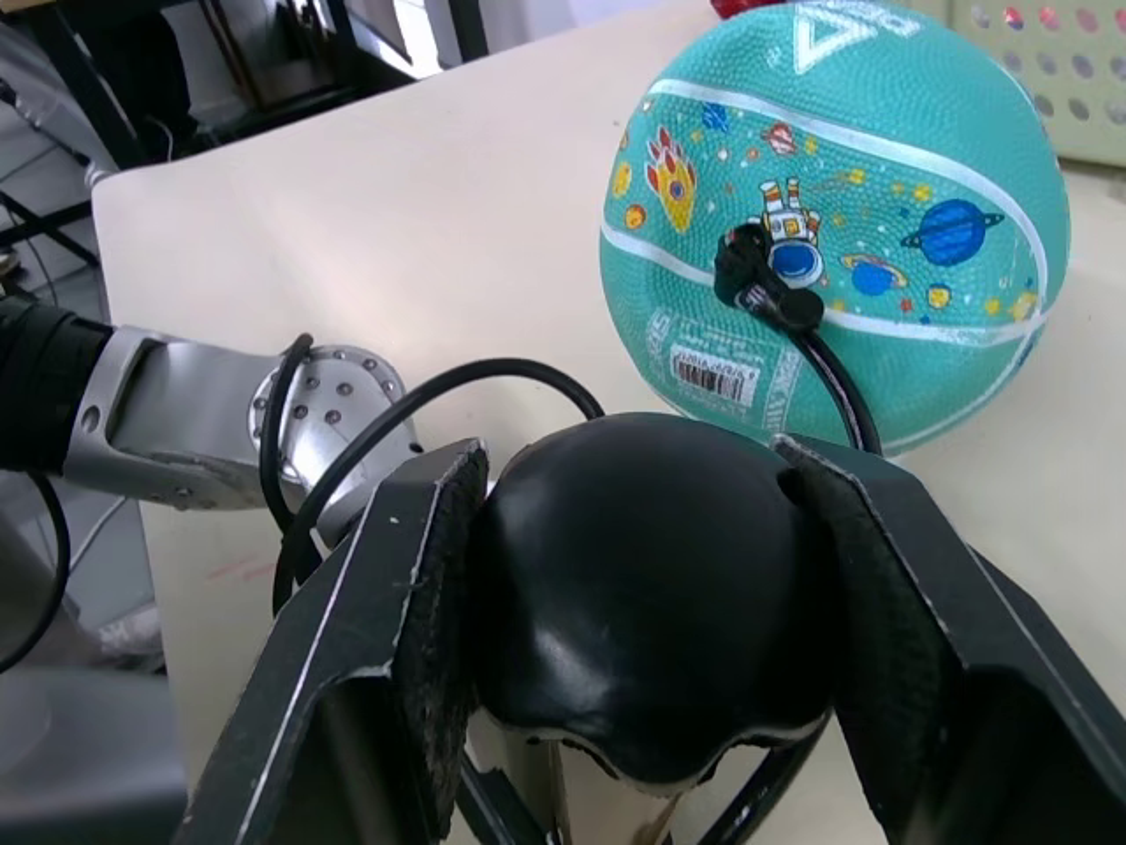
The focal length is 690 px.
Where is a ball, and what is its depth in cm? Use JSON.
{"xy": [847, 124], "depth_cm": 18.0}
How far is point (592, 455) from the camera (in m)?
0.08
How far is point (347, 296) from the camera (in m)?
0.45
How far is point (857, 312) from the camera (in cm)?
18.2
